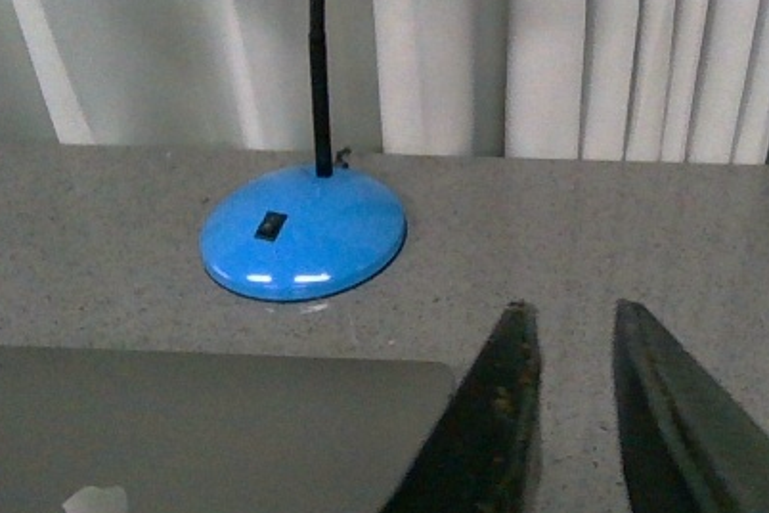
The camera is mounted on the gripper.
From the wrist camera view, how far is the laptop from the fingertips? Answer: 0.362 metres.
